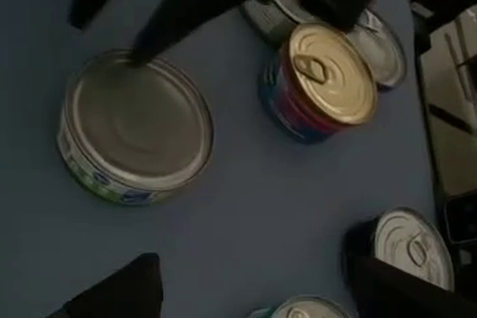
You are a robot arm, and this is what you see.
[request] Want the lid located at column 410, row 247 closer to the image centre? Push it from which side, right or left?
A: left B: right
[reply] B
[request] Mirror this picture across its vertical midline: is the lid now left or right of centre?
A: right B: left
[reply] B
